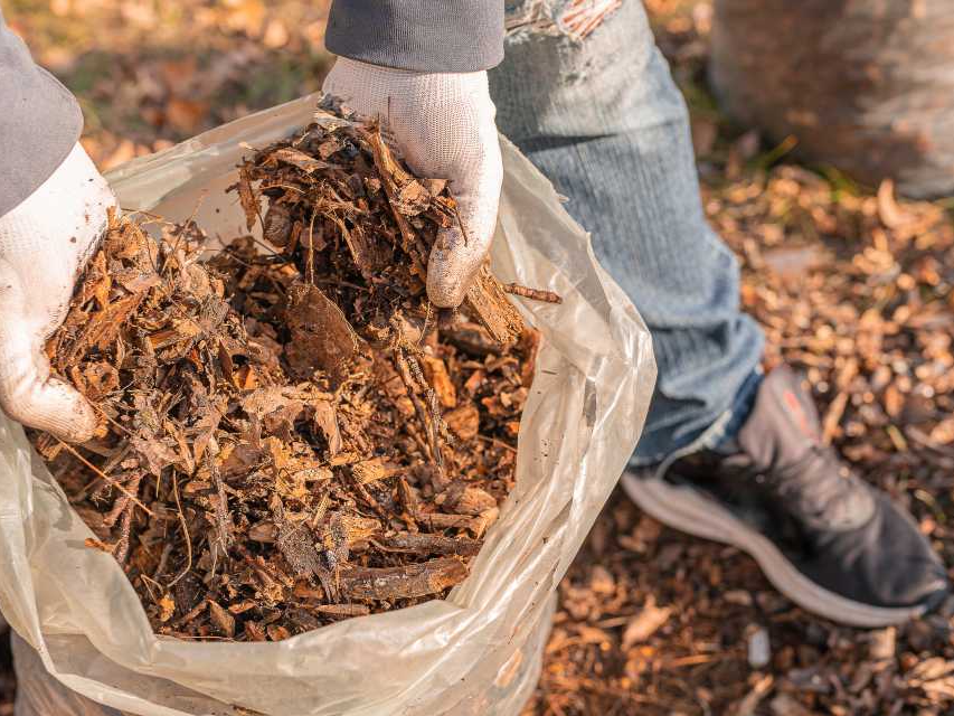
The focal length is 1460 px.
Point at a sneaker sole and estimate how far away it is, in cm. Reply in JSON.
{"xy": [759, 549], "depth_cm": 122.0}
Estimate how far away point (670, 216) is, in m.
1.100
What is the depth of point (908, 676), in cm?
113.3
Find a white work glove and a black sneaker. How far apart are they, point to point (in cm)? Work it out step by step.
White work glove: pixel (35, 291), depth ≈ 86.0 cm
Black sneaker: pixel (800, 514), depth ≈ 121.3 cm
Difference across the image ≈ 56.8 cm
Depth difference = 121.3 - 86.0 = 35.3 cm
Distance = √(difference across the image² + depth difference²) = √(56.8² + 35.3²) = 66.9 cm
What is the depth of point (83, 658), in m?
0.868
